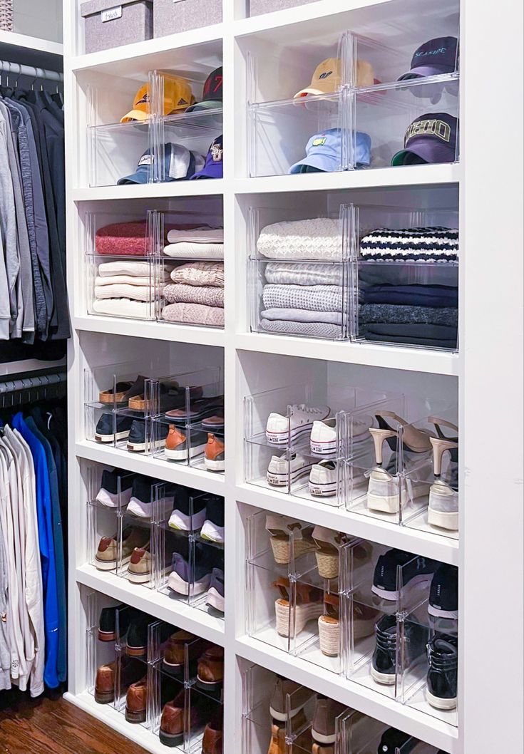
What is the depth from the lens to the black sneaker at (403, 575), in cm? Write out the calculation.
Edge pixels: (376, 563), (431, 578)
Real size parallel to the image plane ≈ 13.1 cm
Apparent size = sqrt((431 - 376)^2 + (578 - 563)^2) = 57 px
Focal length ≈ 820 px
Distance = focal length * real size / apparent size = 820 * 13.1 / 57 = 188.5 cm
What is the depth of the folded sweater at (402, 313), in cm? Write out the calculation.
Edge pixels: (358, 313), (457, 316)
Real size parallel to the image plane ≈ 21.4 cm
Apparent size = sqrt((457 - 358)^2 + (316 - 313)^2) = 99 px
Distance = focal length * real size / apparent size = 820 * 21.4 / 99 = 177.3 cm
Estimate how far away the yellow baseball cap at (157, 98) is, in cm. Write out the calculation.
Edge pixels: (120, 119), (194, 100)
Real size parallel to the image plane ≈ 21.0 cm
Apparent size = sqrt((194 - 120)^2 + (119 - 100)^2) = 76 px
Distance = focal length * real size / apparent size = 820 * 21.0 / 76 = 226.6 cm
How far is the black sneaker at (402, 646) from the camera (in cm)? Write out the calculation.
Edge pixels: (394, 614), (394, 685)
Real size parallel to the image plane ≈ 15.9 cm
Apparent size = 685 - 614 = 71 px
Distance = focal length * real size / apparent size = 820 * 15.9 / 71 = 183.6 cm
